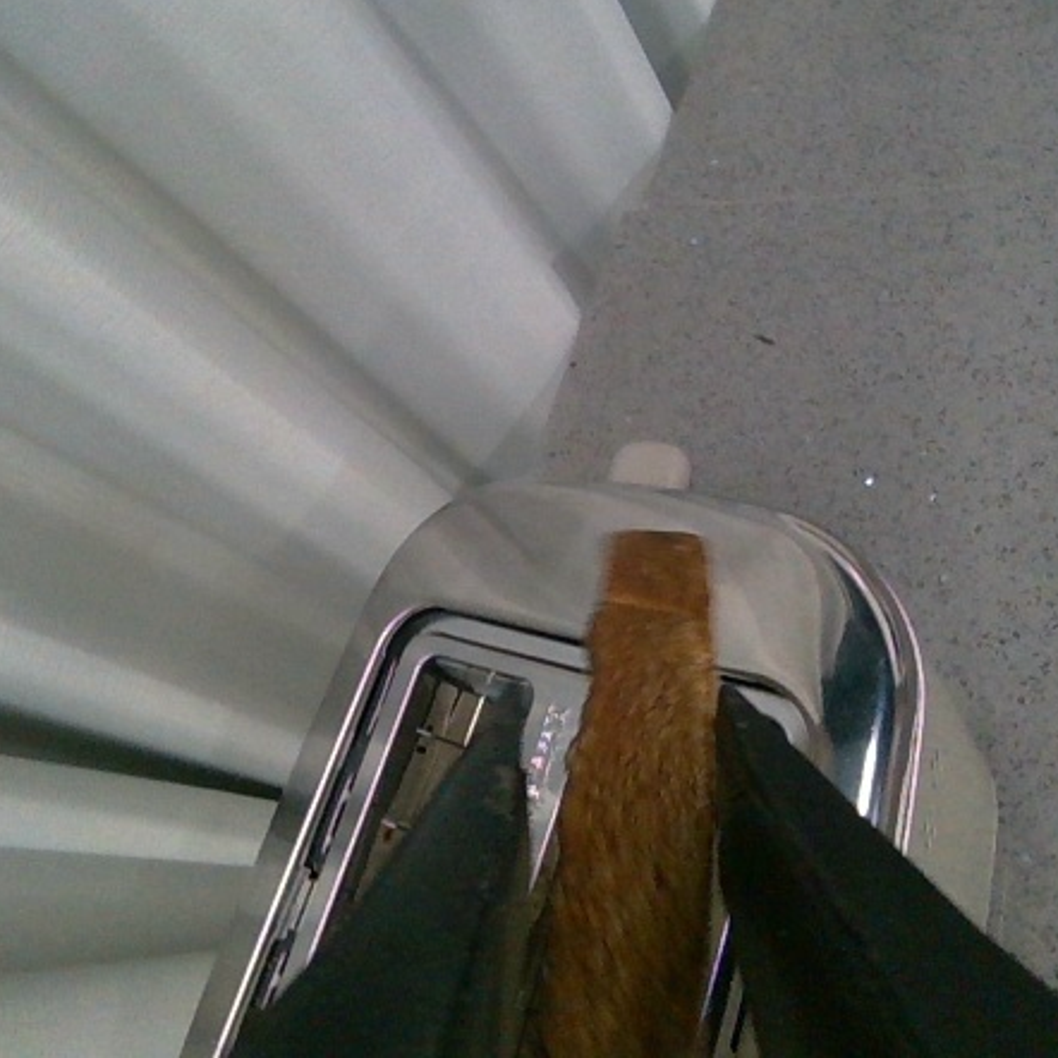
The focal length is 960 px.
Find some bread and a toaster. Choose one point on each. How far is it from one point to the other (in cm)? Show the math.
Bread: pixel (635, 798), depth ≈ 9.0 cm
Toaster: pixel (841, 654), depth ≈ 19.6 cm
Difference across the image ≈ 5.6 cm
Depth difference = 19.6 - 9.0 = 10.6 cm
Distance = √(difference across the image² + depth difference²) = √(5.6² + 10.6²) = 12.0 cm
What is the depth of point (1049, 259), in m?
0.40
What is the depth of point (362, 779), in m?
0.24
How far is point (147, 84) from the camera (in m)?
0.34
